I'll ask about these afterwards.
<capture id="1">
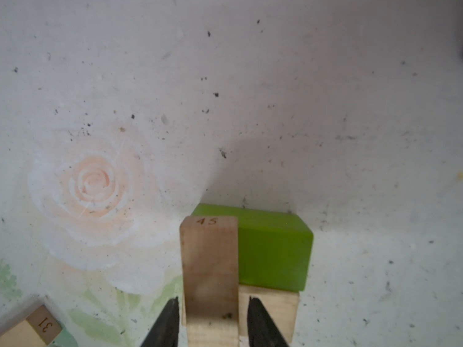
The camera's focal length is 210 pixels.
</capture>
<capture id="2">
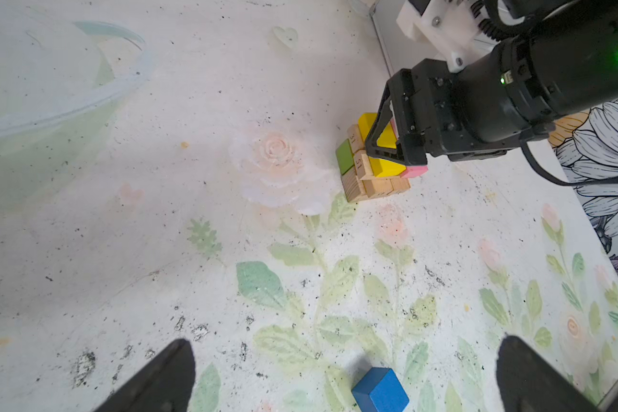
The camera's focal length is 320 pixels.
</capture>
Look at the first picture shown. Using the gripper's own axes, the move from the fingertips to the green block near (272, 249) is 1 in right, 1 in up and 1 in forward.
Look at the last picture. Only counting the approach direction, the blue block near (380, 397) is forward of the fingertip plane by 4 in.
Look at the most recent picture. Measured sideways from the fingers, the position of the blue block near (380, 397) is 1 in right.
